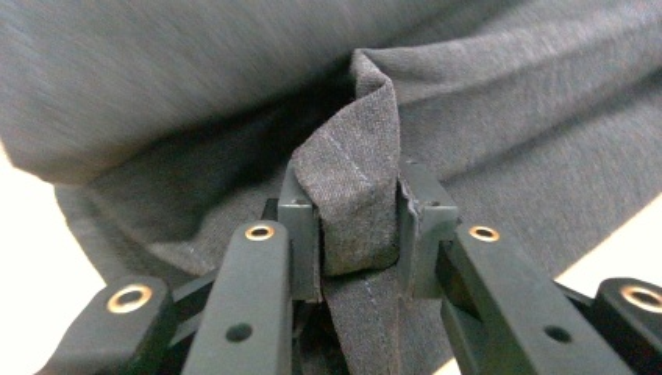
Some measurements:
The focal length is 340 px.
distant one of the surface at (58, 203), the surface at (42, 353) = The surface at (58, 203).
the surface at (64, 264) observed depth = 12.6 centimetres.
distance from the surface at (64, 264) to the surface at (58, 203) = 2.6 centimetres.
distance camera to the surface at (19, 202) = 13.6 centimetres.
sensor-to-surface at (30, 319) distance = 11.8 centimetres.
